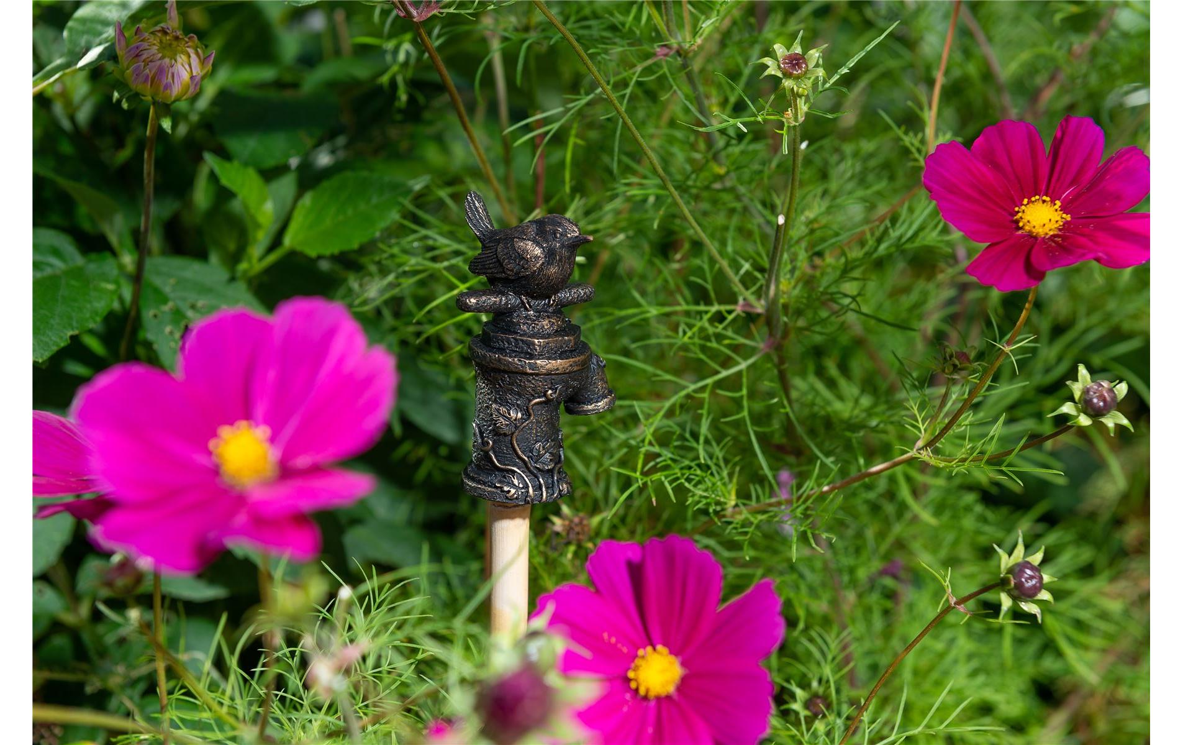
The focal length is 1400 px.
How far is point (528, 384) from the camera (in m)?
0.399
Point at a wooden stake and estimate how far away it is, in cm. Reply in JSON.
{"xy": [509, 568], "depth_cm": 41.1}
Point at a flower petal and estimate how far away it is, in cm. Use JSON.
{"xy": [322, 385], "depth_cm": 32.1}
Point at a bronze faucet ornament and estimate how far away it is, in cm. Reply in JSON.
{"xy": [526, 358], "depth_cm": 39.6}
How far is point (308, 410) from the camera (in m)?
0.318
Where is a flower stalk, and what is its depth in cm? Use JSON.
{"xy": [143, 231], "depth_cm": 44.4}
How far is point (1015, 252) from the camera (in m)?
0.387
